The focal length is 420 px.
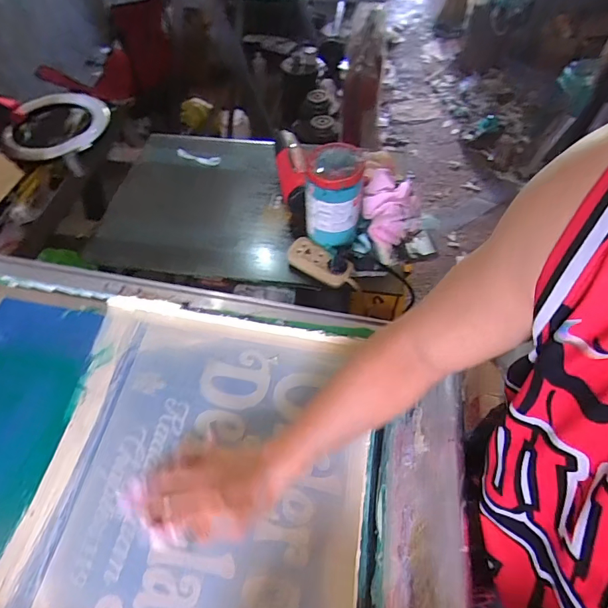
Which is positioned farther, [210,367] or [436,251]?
[436,251]

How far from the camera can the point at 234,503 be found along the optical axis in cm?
47.8

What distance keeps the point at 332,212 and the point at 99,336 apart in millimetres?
418

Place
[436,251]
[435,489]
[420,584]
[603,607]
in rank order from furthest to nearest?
[436,251]
[435,489]
[420,584]
[603,607]

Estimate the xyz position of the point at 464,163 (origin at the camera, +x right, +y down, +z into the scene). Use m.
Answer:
(0.967, -0.844, 2.495)

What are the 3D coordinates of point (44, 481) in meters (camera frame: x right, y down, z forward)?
(-0.327, 0.223, 0.523)

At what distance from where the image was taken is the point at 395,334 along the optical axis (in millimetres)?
430

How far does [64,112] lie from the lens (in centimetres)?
101.2

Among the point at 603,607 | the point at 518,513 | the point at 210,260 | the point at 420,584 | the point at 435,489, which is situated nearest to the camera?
the point at 603,607

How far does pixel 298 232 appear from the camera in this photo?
0.807 metres

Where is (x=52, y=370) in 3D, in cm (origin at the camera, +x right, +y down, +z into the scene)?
(-37.0, 9.8, 60.9)

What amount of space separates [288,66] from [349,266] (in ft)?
5.912

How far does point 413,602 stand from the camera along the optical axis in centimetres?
43.2

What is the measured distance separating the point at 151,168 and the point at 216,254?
0.326 m

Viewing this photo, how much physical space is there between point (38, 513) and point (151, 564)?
6.05 inches

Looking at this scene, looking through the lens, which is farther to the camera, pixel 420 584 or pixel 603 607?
pixel 420 584

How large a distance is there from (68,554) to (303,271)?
0.514 meters

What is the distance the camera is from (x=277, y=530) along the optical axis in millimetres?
504

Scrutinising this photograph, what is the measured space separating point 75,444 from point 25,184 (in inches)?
23.49

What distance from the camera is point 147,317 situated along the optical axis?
658 mm

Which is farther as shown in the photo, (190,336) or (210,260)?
(210,260)

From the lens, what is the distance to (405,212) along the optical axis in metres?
0.771

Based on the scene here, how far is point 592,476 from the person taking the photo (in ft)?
0.936
